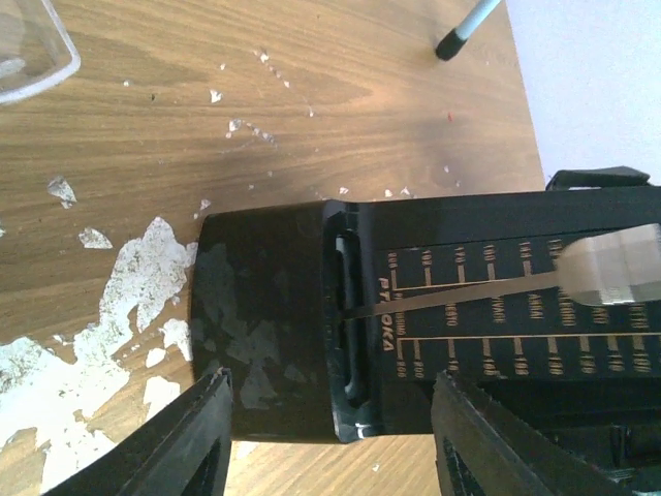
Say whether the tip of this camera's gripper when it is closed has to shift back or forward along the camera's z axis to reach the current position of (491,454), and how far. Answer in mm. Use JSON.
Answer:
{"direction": "back", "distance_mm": 32}

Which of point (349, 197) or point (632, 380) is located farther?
point (349, 197)

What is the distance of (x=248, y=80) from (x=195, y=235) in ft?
0.29

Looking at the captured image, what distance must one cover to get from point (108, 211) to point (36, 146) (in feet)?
0.10

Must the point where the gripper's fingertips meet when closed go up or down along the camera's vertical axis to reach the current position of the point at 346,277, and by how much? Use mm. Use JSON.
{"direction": "up", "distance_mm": 26}

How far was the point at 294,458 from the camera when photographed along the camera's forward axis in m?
0.19

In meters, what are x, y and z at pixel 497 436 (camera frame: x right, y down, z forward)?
(0.026, 0.028, 0.062)

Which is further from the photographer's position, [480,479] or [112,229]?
[112,229]

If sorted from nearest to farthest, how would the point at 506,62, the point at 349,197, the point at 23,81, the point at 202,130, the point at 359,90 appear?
1. the point at 23,81
2. the point at 202,130
3. the point at 349,197
4. the point at 359,90
5. the point at 506,62

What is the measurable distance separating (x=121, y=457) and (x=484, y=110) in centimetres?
49.2

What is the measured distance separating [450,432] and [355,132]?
217 millimetres

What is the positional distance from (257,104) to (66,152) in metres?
0.10

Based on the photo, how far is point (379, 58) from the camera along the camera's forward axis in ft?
0.99

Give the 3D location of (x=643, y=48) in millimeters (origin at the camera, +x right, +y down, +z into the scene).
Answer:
(431, -279, 549)

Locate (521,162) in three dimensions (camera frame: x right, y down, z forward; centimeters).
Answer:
(25.8, -12.0, 54.0)

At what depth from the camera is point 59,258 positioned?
132 mm

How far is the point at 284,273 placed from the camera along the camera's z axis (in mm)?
139

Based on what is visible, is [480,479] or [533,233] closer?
[480,479]

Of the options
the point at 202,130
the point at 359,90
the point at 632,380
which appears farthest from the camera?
the point at 359,90

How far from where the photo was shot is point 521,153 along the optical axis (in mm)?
546

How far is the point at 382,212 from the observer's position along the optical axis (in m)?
0.14

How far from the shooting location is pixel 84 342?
0.13 m

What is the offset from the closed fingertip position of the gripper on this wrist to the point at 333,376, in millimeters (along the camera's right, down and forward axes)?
(1, 5, 33)

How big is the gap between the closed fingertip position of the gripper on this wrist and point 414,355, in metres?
0.04

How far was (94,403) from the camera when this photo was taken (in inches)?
5.25

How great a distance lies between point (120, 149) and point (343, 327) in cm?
10.6

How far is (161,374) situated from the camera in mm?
151
